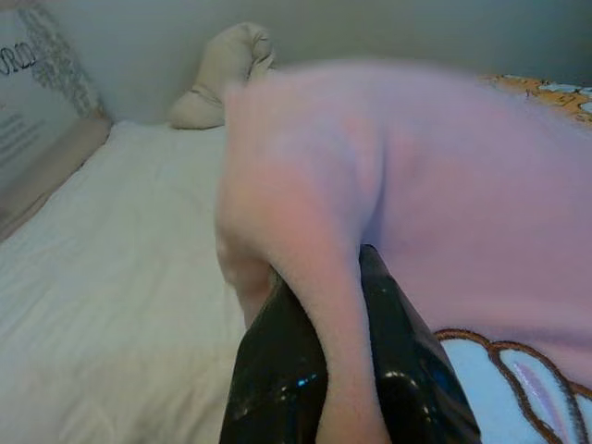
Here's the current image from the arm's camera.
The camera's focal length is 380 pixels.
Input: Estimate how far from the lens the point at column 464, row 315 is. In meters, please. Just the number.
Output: 0.101
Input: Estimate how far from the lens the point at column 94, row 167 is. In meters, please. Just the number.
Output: 1.079
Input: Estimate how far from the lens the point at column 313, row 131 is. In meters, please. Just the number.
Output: 0.105
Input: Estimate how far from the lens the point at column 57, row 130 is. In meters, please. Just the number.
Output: 1.058
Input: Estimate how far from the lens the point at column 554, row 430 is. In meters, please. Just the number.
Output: 0.085
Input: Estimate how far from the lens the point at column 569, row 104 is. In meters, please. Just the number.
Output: 1.137
